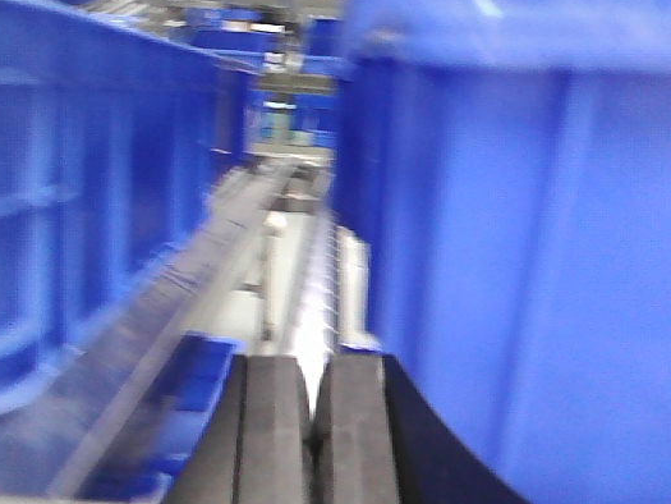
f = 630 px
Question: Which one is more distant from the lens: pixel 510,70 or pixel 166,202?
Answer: Pixel 166,202.

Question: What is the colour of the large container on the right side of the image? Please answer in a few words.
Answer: Bright blue

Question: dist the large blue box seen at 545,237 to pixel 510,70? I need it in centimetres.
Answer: 5.3 centimeters.

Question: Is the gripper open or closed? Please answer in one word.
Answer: Closed

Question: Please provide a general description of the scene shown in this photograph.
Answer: The blurry view looks along a narrow gap between large blue plastic containers on the left and right, with pale and metallic structures running into the distance. More blue objects are visible in the background. Two dark gripper fingers extend into the view from the bottom edge.

